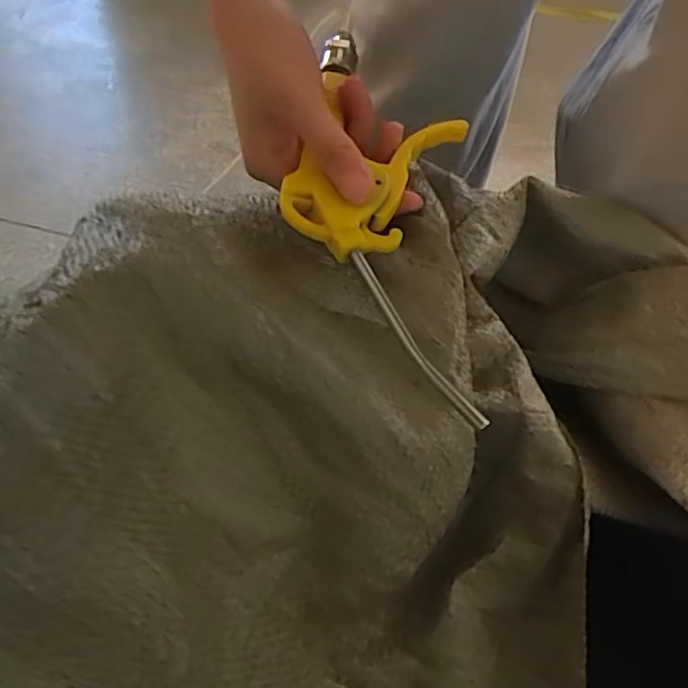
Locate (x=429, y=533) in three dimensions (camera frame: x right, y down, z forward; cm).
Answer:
(3.7, 8.2, 27.1)

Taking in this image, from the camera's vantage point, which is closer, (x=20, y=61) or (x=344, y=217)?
(x=344, y=217)

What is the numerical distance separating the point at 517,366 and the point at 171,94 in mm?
1079

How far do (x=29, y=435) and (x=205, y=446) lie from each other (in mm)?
76

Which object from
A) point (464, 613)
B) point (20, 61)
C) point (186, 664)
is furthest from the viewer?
point (20, 61)

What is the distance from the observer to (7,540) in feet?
0.540

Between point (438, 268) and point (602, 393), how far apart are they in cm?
12.0

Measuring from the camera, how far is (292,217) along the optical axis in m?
0.274

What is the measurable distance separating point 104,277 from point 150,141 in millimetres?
958

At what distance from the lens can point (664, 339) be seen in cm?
31.4

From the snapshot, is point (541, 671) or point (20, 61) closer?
point (541, 671)

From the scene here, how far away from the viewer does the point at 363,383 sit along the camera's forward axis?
25.3 cm

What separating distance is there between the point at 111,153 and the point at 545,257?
3.008 feet

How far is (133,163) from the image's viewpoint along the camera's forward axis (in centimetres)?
102.0

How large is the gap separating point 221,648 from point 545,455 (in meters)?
0.160

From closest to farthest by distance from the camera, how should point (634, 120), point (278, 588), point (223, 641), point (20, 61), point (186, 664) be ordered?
1. point (186, 664)
2. point (223, 641)
3. point (278, 588)
4. point (634, 120)
5. point (20, 61)

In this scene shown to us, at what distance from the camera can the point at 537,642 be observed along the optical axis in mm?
297

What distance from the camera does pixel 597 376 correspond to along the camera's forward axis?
32.3cm

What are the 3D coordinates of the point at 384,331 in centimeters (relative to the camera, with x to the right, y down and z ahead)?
(1.8, -0.6, 26.9)

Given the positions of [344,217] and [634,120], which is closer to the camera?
[344,217]

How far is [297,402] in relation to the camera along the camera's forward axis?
0.811 feet

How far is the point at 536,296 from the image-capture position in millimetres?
361

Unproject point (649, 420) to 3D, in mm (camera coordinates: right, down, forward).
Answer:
(154, 38, 313)
